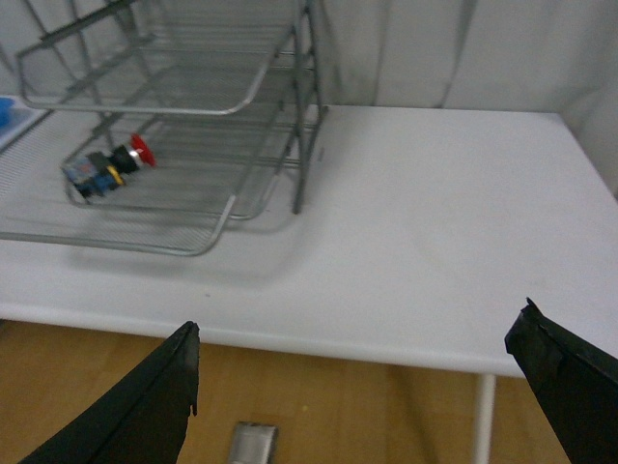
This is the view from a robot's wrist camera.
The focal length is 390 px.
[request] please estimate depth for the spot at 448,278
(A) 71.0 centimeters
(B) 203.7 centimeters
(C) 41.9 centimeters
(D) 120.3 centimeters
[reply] C
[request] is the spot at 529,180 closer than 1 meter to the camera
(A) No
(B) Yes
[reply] B
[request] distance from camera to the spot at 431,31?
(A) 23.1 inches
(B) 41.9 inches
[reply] A
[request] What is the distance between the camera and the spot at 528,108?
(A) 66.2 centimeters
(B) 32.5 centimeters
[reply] A
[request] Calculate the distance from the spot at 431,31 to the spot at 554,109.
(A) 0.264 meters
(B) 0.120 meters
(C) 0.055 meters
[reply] A
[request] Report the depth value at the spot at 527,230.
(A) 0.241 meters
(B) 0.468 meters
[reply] B
